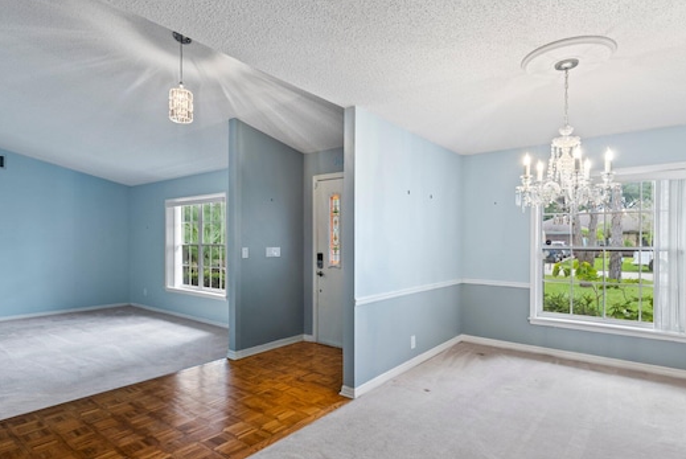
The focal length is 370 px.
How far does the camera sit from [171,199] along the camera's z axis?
717 centimetres

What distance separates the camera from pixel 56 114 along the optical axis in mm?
5034

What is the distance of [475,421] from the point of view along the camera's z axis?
102 inches

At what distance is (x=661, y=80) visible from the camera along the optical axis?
2.57m

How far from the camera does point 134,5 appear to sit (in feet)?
6.39

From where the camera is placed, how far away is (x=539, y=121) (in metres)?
3.45

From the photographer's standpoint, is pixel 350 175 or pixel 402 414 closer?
pixel 402 414

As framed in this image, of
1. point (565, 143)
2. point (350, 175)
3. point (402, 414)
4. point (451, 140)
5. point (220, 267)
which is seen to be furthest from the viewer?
point (220, 267)

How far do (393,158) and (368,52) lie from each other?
1.39 metres

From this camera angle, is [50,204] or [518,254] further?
[50,204]

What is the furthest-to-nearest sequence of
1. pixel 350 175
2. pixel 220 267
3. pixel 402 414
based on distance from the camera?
pixel 220 267
pixel 350 175
pixel 402 414

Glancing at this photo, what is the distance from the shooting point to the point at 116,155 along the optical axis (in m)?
6.27

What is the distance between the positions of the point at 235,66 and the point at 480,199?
10.2 ft

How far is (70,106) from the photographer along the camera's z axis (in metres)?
4.73

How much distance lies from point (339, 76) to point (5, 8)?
2.48 meters

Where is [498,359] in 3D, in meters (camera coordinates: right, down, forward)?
(1.72, 1.42, 3.92)

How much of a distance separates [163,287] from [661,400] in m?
7.36

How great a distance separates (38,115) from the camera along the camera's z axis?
5.15m

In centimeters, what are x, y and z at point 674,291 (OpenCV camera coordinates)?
(324, 61, 340)

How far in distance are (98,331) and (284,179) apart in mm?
3687

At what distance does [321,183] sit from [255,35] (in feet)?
9.28

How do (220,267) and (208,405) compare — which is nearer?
(208,405)

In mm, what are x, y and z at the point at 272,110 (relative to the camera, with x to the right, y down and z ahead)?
(-735, -1264, 4109)
